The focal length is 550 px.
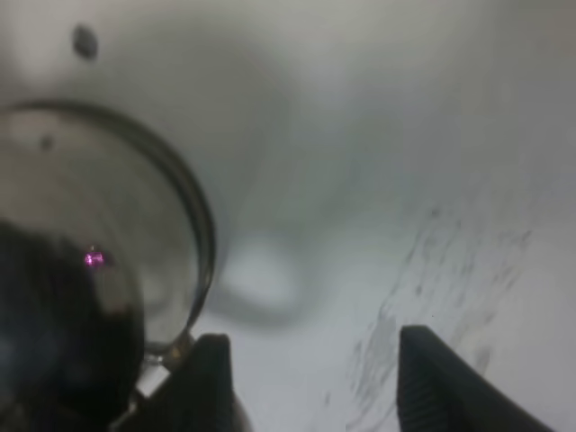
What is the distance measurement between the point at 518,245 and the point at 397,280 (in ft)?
0.157

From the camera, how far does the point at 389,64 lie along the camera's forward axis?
19.5cm

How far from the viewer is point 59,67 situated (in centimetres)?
18.2

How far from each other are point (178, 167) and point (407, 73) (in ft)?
0.286

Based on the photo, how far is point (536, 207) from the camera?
0.676ft

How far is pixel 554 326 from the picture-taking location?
0.697 feet

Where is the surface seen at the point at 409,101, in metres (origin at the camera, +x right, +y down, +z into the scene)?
(0.043, -0.041, 0.197)

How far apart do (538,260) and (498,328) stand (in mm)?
30

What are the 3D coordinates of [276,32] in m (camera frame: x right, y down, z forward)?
(-0.005, -0.063, 0.189)

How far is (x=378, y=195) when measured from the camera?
199 mm

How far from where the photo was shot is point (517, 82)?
0.658 ft

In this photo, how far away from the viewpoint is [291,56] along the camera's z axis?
19.0cm

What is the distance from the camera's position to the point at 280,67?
19.0 centimetres

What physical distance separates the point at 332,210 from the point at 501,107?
7.2cm

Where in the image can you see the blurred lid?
(91, 226)
